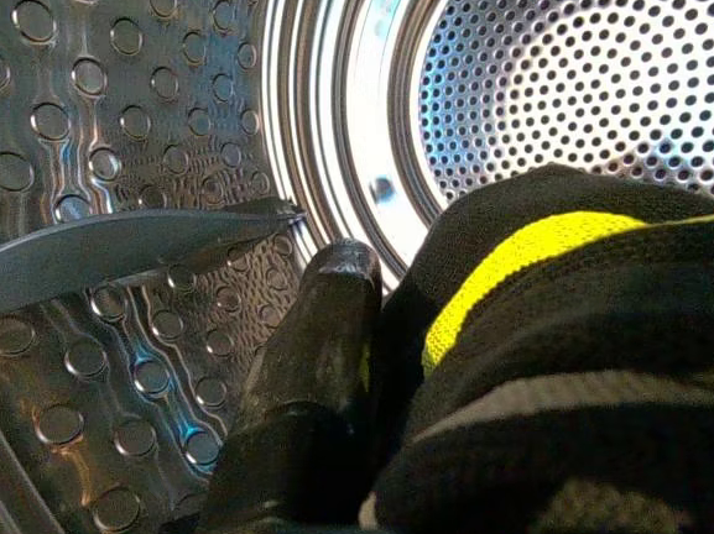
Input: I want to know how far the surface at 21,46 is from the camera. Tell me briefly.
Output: Depth: 28.9 centimeters.
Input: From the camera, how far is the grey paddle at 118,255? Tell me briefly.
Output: I'd estimate 29.7 centimeters.
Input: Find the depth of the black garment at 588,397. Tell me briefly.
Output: It's roughly 5.6 centimeters from the lens.
